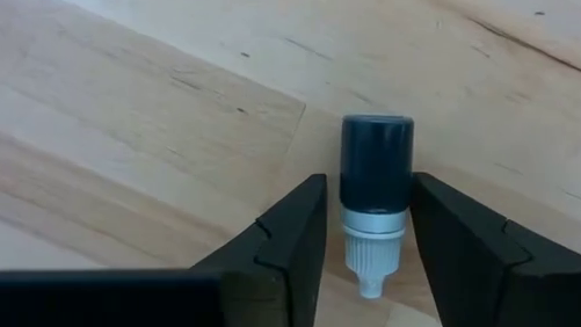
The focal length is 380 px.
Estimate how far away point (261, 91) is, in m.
0.108
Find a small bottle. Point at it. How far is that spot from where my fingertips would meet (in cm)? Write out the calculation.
Where the fingertips would meet: at (378, 192), depth ≈ 10.9 cm
Small bottle: at (375, 135), depth ≈ 9.1 cm
Forward = object depth - fingertip depth = 9.1 - 10.9 = -1.8 cm
Right of the fingertips ≈ -0.3 cm
Down from the fingertips ≈ -1.7 cm
Total distance = √(forward² + right² + down²) = √((-1.8)² + (-0.3)² + (-1.7)²) = 2.5 cm
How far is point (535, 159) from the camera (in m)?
0.107
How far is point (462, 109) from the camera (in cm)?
10.6
